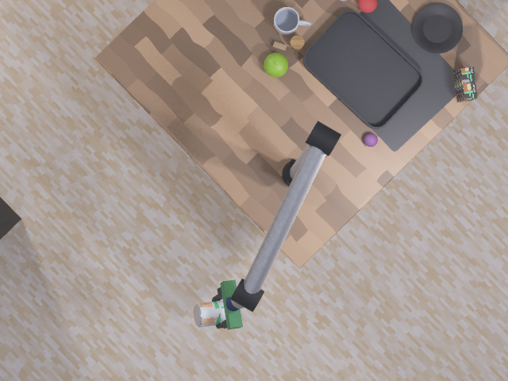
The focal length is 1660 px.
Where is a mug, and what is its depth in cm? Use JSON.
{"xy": [288, 21], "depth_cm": 487.2}
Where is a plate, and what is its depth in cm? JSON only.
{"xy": [437, 28], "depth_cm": 487.1}
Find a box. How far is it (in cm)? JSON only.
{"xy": [465, 84], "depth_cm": 470.5}
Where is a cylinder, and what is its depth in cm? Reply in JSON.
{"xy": [297, 43], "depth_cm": 481.3}
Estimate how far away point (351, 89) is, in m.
4.874
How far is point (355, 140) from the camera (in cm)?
487.9
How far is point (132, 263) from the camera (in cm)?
551.5
